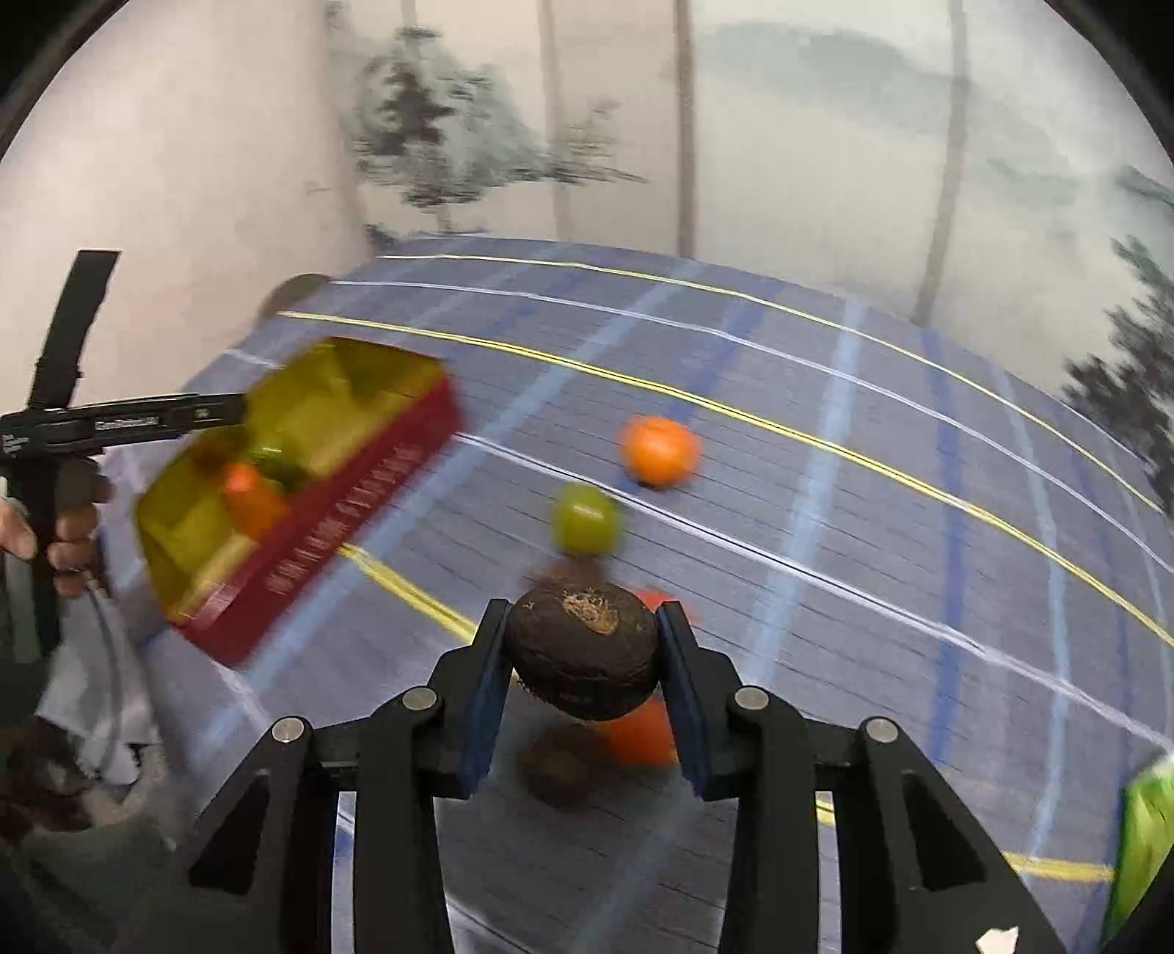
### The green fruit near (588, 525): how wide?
32 millimetres

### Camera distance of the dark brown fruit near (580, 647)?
95 millimetres

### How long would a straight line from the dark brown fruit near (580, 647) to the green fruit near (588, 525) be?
110 millimetres

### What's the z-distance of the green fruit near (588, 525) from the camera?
204 millimetres

